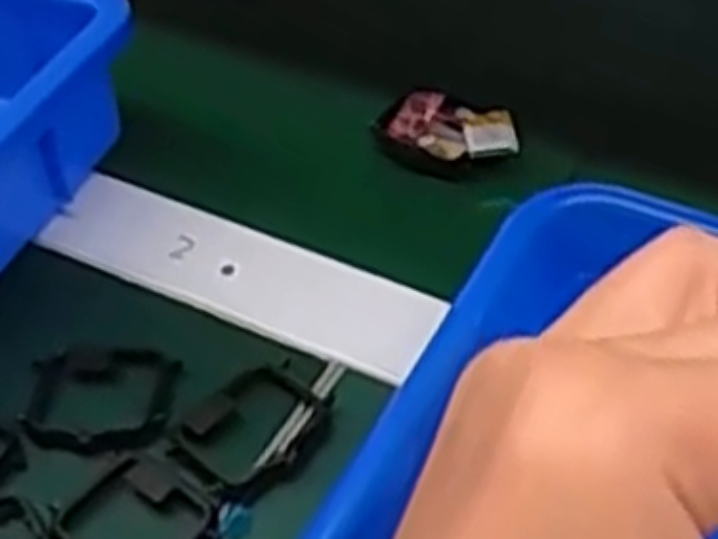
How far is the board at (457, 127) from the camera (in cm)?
52.2
